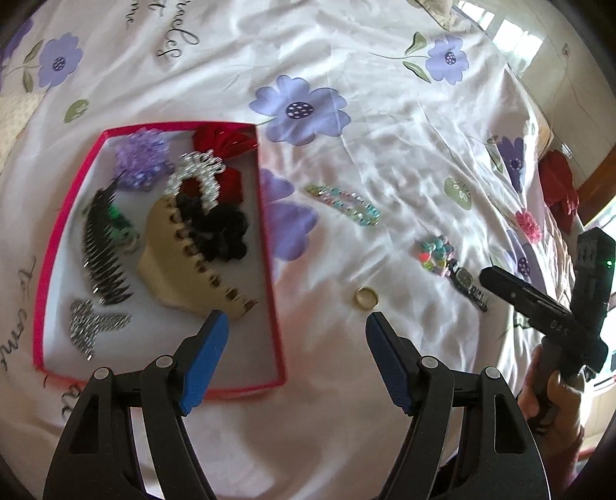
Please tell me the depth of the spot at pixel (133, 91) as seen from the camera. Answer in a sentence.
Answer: The distance between the lens and the spot at pixel (133, 91) is 24.2 cm.
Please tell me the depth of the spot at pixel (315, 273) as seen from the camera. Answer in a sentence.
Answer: The distance between the lens and the spot at pixel (315, 273) is 21.6 cm.
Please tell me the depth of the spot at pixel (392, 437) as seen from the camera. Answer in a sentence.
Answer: The distance between the lens and the spot at pixel (392, 437) is 13.0 cm.
